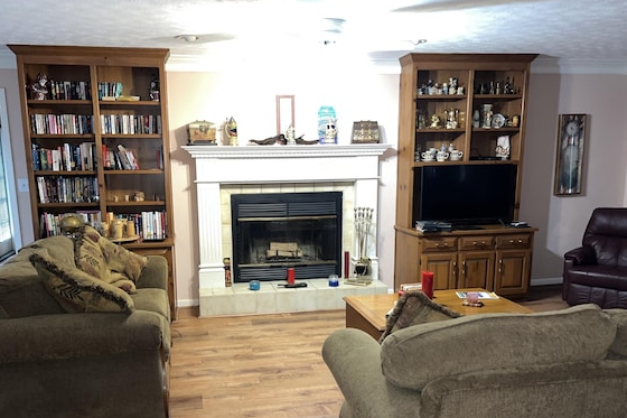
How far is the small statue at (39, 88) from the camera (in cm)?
457.4
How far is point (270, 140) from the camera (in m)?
4.961
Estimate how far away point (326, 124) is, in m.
5.062
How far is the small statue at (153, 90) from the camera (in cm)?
476.2
